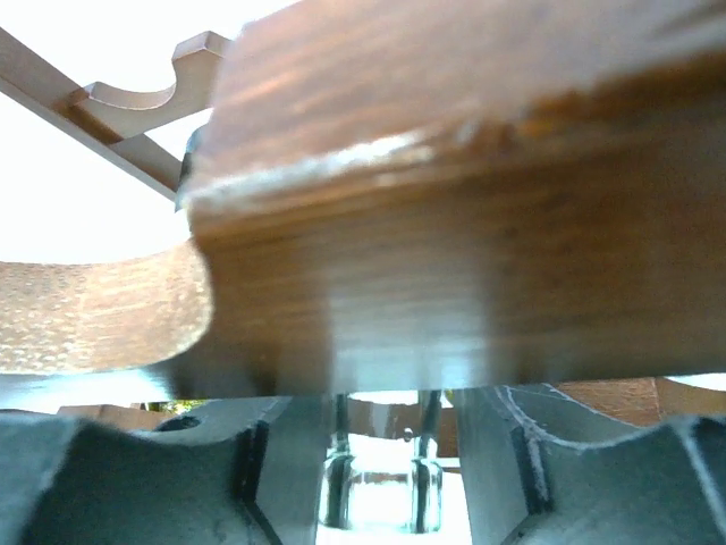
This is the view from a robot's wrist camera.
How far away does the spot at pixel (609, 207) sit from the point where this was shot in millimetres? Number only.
38

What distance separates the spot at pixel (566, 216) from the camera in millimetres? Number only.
39

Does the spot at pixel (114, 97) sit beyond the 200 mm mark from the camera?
yes

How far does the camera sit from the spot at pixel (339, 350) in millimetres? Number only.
61

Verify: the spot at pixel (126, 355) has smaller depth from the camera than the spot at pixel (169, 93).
yes

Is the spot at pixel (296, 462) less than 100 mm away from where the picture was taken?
yes

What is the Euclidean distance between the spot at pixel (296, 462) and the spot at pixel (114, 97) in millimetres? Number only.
319

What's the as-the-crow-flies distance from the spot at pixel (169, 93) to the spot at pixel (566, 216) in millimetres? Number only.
323

